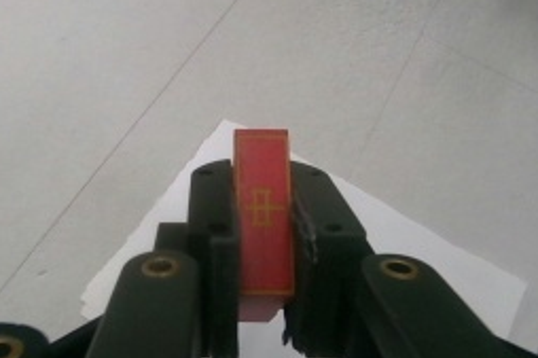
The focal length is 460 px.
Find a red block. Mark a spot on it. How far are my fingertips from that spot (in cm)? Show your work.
Where the fingertips would meet: at (242, 223), depth ~ 10.8 cm
Red block: at (261, 142), depth ~ 10.4 cm
Ahead = object depth - fingertip depth = 10.4 - 10.8 = -0.4 cm
Right of the fingertips ~ 0.4 cm
Down from the fingertips ~ -1.8 cm
Total distance = sqrt(ahead**2 + right**2 + down**2) = sqrt((-0.4)**2 + 0.4**2 + (-1.8)**2) = 1.9 cm
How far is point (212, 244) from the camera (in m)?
0.085
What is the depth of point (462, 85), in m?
0.233
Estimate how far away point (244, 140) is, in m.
0.104
